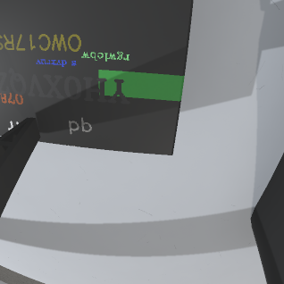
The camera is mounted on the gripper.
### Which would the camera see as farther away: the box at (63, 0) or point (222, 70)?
Point (222, 70).

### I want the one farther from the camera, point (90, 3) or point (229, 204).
Point (229, 204).

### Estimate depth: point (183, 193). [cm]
Roughly 16.2 cm.

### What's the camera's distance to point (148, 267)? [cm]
Roughly 23.5 cm.

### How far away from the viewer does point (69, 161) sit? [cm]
Roughly 15.2 cm.

